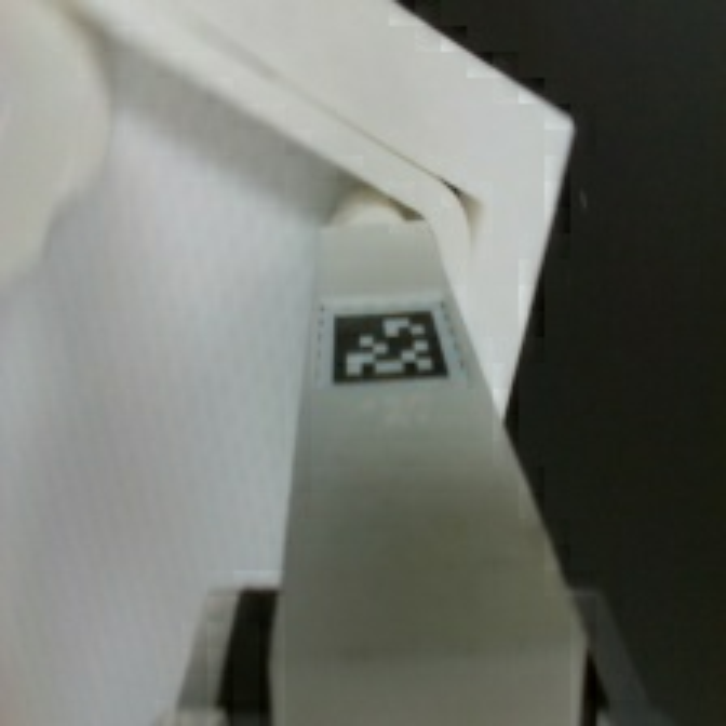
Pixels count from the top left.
**Question:** How far back from the surface at x=345, y=205 is the surface at x=675, y=322 along the optical axis? Reply in plain English.
**Answer:** 2.9 cm behind.

**Question:** Measure how far the surface at x=345, y=205 and the surface at x=166, y=345 are from each other. Reply in plain English.
**Answer:** I get 6.8 cm.

**Question:** Depth to the surface at x=209, y=215, please. Reply in plain English.
**Answer:** Around 17.0 cm.

**Question:** The surface at x=166, y=345 closer than 10 cm to the lens?
**Answer:** nope

